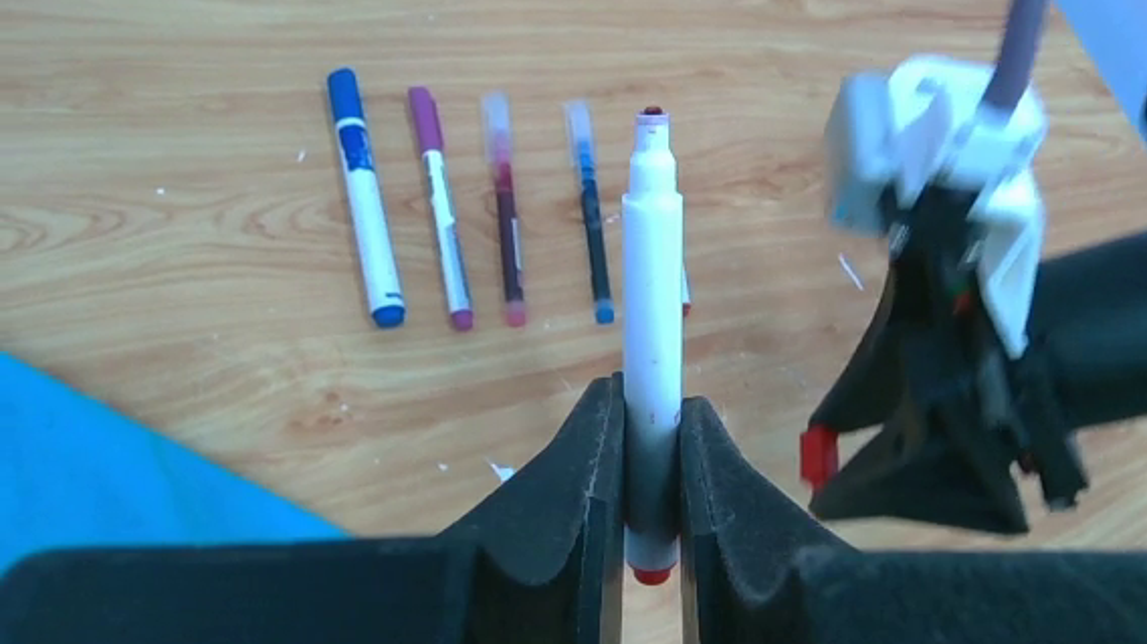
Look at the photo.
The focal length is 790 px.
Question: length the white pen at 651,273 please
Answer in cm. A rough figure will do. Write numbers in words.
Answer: Eight centimetres

